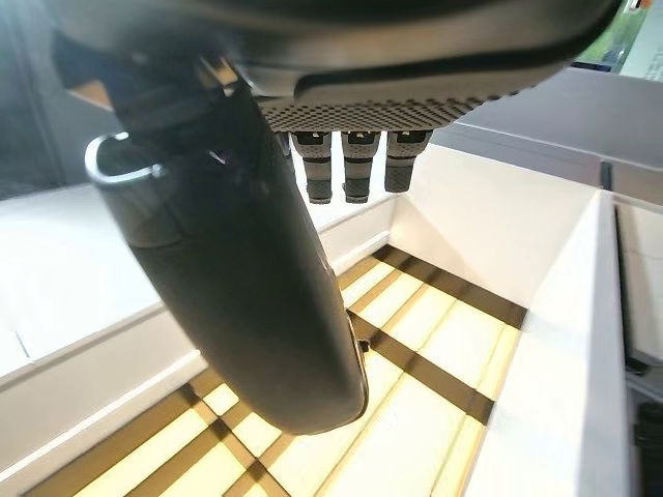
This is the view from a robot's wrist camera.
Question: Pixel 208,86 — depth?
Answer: 4.6cm

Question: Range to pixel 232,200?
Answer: 4.7cm

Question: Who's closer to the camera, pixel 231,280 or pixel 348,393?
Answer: Pixel 231,280

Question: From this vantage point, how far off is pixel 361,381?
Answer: 9.2cm

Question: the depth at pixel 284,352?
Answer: 6.8cm

